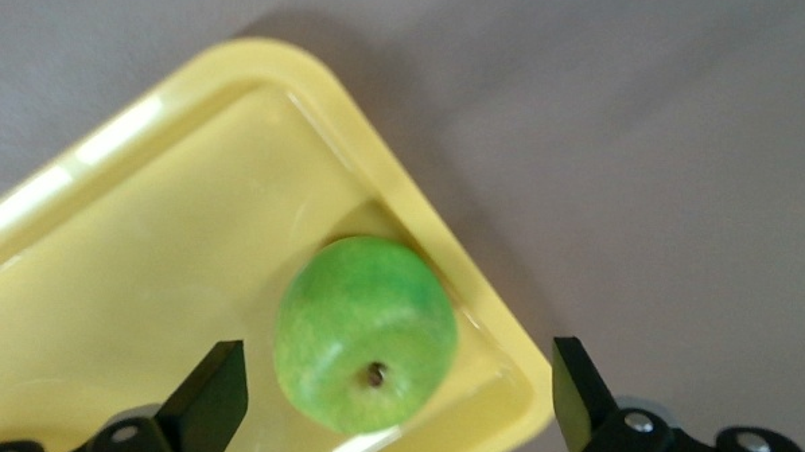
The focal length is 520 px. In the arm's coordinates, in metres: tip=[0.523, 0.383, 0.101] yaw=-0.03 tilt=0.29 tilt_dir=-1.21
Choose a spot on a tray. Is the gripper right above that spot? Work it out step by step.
Tray: at (148, 252)
Going straight down, the gripper lands at: (386, 205)
Gap right in the picture: about -0.115 m
Gap up in the picture: about -0.017 m
Picture right, in the arm's axes = (cos(yaw), sin(yaw)) = (cos(-0.03), sin(-0.03)) = (1.000, -0.030)
Picture up, in the arm's axes = (-sin(yaw), cos(yaw)) = (0.030, 1.000)
Move = gap right * picture right + gap up * picture up = -0.115 * (1.000, -0.030) + (-0.017) * (0.030, 1.000) = (-0.116, -0.014) m
Goal = tip + move = (0.523, 0.383) + (-0.116, -0.014) = (0.407, 0.369) m
Length of the move = sqrt((-0.116)^2 + (-0.014)^2) = 0.117 m
Lined up (within 0.02 m)? 0.117 >= 0.02, so no
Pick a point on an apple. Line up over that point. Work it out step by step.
Apple: at (366, 331)
Going straight down, the gripper lands at: (386, 205)
Gap right in the picture: about -0.011 m
Gap up in the picture: about -0.024 m
Picture right, in the arm's axes = (cos(yaw), sin(yaw)) = (cos(-0.03), sin(-0.03)) = (1.000, -0.030)
Picture up, in the arm's axes = (-sin(yaw), cos(yaw)) = (0.030, 1.000)
Move = gap right * picture right + gap up * picture up = -0.011 * (1.000, -0.030) + (-0.024) * (0.030, 1.000) = (-0.012, -0.024) m
Goal = tip + move = (0.523, 0.383) + (-0.012, -0.024) = (0.511, 0.359) m
Length of the move = sqrt((-0.012)^2 + (-0.024)^2) = 0.027 m
Lined up before moving (within 0.02 m)? 0.027 >= 0.02, so no
